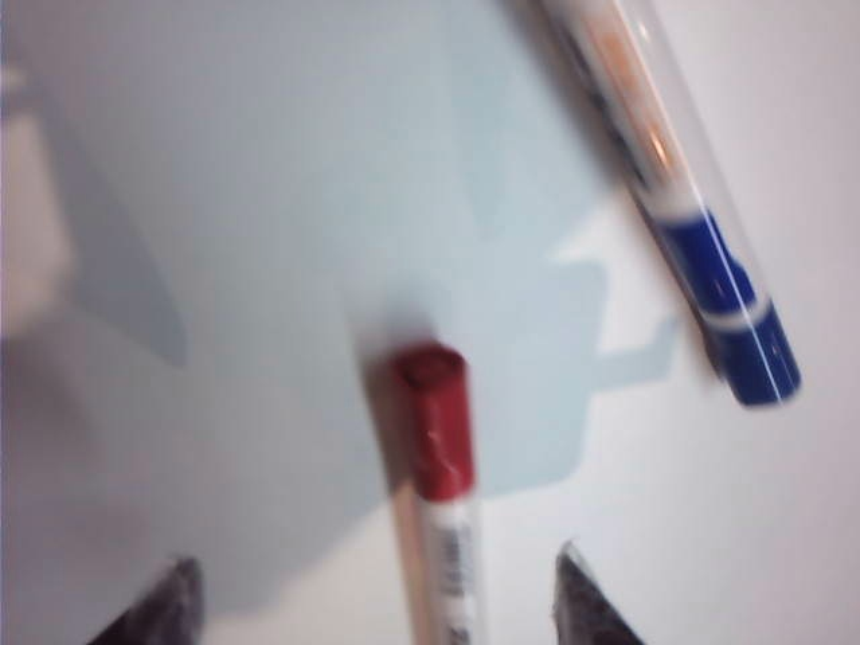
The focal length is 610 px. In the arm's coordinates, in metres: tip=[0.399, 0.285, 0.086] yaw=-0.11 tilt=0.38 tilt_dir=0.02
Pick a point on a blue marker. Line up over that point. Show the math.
Blue marker: pixel (712, 269)
Spot straight below the gripper: (327, 406)
Offset right in the image ≈ 0.081 m
Offset up in the image ≈ 0.026 m
Image right, in the arm's axes = (cos(yaw), sin(yaw)) = (cos(-0.11), sin(-0.11)) = (0.994, -0.110)
Image up, in the arm's axes = (-sin(yaw), cos(yaw)) = (0.110, 0.994)
Move = offset right × image right + offset up × image up = 0.081 × (0.994, -0.110) + 0.026 × (0.110, 0.994) = (0.083, 0.017) m
Target = tip + move = (0.399, 0.285) + (0.083, 0.017) = (0.482, 0.302) m
Length of the move = √(0.083² + 0.017²) = 0.085 m
Lined up before the move (within 0.02 m)? 0.085 ≥ 0.02, so no
